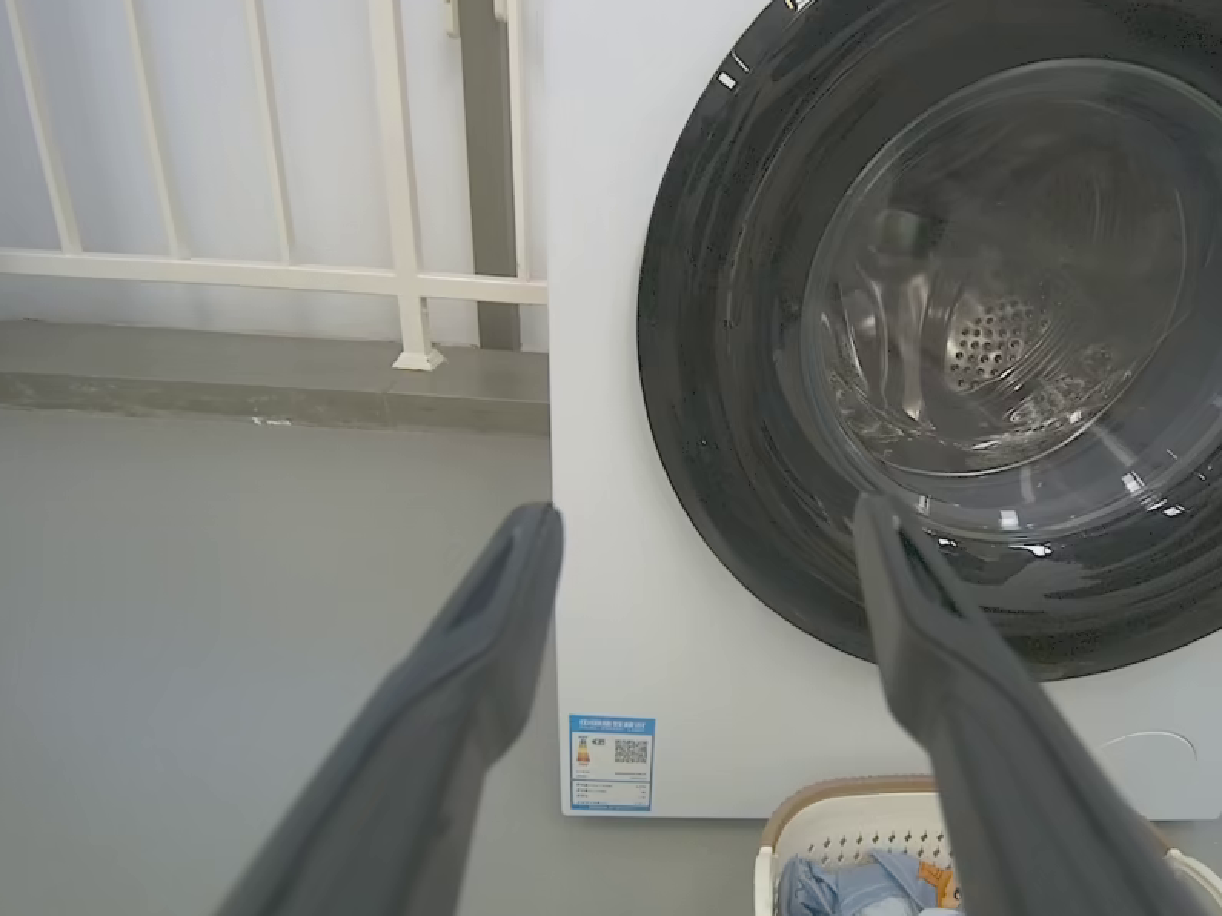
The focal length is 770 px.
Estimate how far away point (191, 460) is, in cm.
108.8
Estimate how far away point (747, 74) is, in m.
0.358
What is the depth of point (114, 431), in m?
1.147
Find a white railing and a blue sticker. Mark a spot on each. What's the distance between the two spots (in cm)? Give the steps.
White railing: pixel (73, 260), depth ≈ 115.3 cm
Blue sticker: pixel (612, 740), depth ≈ 56.2 cm
Difference in the image plane ≈ 102.3 cm
Depth difference = 115.3 - 56.2 = 59.1 cm
Total distance = √(difference in the image plane² + depth difference²) = √(102.3² + 59.1²) = 118.1 cm
